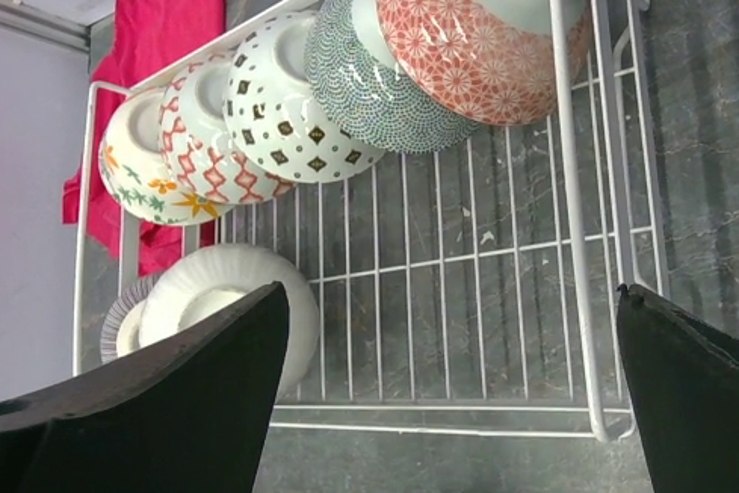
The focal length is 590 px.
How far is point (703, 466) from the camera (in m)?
0.098
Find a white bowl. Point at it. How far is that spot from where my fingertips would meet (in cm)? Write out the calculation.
Where the fingertips would meet: at (450, 304), depth ≈ 14.9 cm
White bowl: at (278, 123), depth ≈ 34.2 cm
Forward = object depth - fingertip depth = 34.2 - 14.9 = 19.3 cm
Right of the fingertips ≈ -10.2 cm
Down from the fingertips ≈ -8.3 cm
Straight-line distance = sqrt(forward^2 + right^2 + down^2) = sqrt(19.3^2 + (-10.2)^2 + (-8.3)^2) = 23.4 cm
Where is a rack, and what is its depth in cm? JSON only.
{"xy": [466, 303], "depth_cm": 40.4}
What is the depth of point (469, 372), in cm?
39.7
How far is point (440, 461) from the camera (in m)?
0.403
